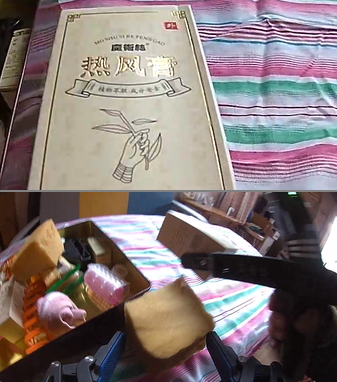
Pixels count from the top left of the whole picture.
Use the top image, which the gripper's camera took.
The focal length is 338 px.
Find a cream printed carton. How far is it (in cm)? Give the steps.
Pixel: (136, 127)
Opposite edges: (31, 159), (226, 143)
Span in pixels = √((226 - 31)² + (159 - 143)²) = 196 px
Real span ≈ 5.0 cm
Distance = focal length × real span / span in pixels = 338 × 5.0 / 196 = 8.6 cm
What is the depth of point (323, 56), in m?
0.247
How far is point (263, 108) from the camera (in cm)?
22.5
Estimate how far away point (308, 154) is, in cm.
19.2
